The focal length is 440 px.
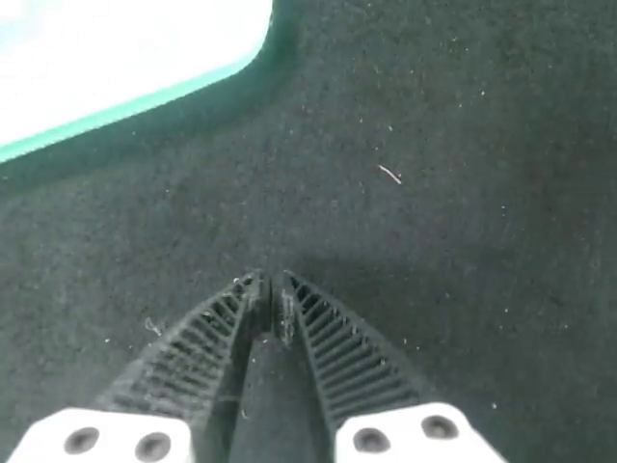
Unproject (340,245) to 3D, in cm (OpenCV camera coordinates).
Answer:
(1.3, 0.7, 15.6)

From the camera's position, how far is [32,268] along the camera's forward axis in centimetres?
14.9

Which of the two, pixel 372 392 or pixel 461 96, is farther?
pixel 461 96

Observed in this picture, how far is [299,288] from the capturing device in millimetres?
124

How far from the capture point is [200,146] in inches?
5.98

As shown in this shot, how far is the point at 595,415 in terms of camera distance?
0.506 feet

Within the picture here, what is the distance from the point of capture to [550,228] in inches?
6.24

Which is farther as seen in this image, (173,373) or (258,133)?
(258,133)

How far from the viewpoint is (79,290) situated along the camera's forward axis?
15.1 centimetres

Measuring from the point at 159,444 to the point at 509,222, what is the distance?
13.4 centimetres

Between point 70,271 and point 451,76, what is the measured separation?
15.1cm

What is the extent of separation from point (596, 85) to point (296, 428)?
6.55 inches

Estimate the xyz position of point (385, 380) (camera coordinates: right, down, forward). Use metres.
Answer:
(0.017, 0.032, 0.090)

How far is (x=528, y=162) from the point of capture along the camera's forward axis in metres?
0.160

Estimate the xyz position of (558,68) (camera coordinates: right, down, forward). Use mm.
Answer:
(94, -58, 162)

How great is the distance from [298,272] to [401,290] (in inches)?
1.47

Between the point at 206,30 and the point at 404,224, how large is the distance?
0.095m

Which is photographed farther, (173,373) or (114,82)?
(114,82)

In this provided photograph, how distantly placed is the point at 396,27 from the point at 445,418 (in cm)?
13.5

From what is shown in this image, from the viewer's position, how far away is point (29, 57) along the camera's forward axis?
14.7 centimetres

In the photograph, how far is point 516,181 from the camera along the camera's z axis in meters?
0.159
